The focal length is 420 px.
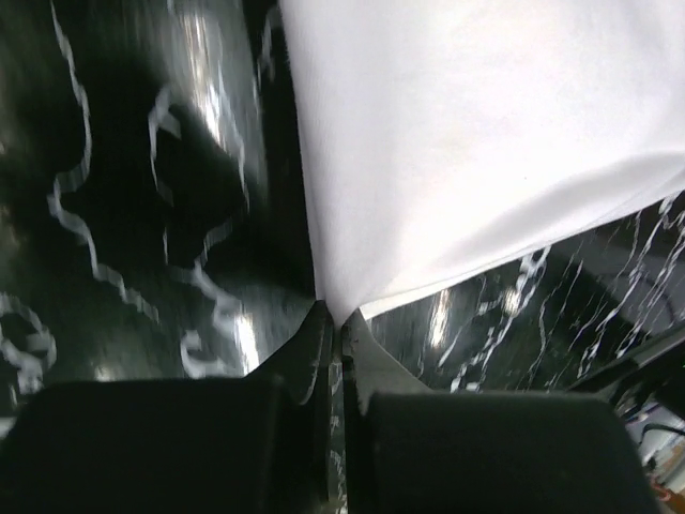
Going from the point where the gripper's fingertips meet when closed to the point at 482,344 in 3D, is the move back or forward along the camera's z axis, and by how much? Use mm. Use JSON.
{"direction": "forward", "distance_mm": 93}

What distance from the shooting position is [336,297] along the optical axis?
15.4 cm

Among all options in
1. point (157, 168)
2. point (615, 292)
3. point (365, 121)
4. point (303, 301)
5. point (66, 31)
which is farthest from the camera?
point (615, 292)

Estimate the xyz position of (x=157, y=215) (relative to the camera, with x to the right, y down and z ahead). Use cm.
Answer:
(-5.1, -1.2, 11.3)

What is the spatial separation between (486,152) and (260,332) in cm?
10.8

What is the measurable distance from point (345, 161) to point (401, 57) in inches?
1.35

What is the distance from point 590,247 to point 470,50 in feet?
0.55

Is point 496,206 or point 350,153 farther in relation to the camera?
point 496,206

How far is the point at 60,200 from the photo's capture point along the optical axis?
0.10 meters

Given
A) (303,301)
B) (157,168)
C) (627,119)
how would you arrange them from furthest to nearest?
(627,119), (303,301), (157,168)

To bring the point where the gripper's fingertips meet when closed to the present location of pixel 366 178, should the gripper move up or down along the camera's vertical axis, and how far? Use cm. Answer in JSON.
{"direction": "up", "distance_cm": 4.7}

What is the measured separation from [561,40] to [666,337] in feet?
1.39

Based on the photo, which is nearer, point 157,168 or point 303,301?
point 157,168

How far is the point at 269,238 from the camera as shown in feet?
0.44

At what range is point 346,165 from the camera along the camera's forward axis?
13.2 centimetres

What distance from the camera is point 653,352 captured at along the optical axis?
1.438ft

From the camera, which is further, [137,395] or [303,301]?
[303,301]

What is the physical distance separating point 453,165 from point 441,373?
5.12 inches

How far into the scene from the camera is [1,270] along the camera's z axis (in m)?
0.10

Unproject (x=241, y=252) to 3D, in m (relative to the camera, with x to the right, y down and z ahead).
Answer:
(-0.032, -0.003, 0.132)

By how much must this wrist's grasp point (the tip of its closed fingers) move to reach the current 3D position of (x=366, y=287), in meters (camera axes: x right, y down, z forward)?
(0.010, -0.009, 0.010)

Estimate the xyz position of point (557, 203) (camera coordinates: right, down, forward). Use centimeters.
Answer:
(9.8, -2.6, 19.1)

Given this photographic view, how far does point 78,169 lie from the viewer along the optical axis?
0.10 meters

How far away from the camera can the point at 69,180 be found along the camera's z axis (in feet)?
0.32

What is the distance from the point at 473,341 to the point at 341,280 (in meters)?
0.12

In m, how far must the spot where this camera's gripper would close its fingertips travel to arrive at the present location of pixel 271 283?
0.03

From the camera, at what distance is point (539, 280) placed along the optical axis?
23.7cm
